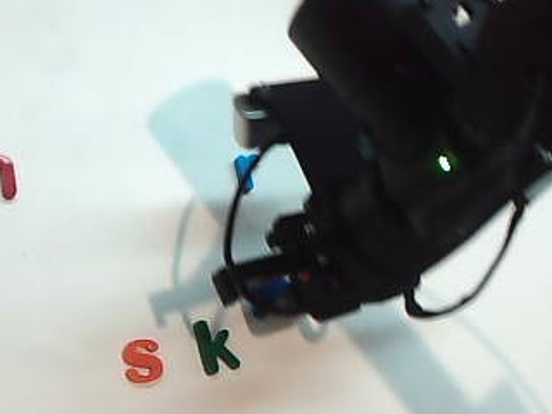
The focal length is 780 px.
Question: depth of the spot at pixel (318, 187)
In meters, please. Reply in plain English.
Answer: About 0.392 m from the camera.

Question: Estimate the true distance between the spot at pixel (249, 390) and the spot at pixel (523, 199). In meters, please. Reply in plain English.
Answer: roughly 0.210 m

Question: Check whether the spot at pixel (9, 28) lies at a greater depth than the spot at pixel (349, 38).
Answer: yes

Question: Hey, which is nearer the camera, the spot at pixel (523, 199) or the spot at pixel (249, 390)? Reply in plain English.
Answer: The spot at pixel (523, 199), by the look of it.

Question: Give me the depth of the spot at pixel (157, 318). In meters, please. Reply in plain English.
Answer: Somewhere near 0.442 m.

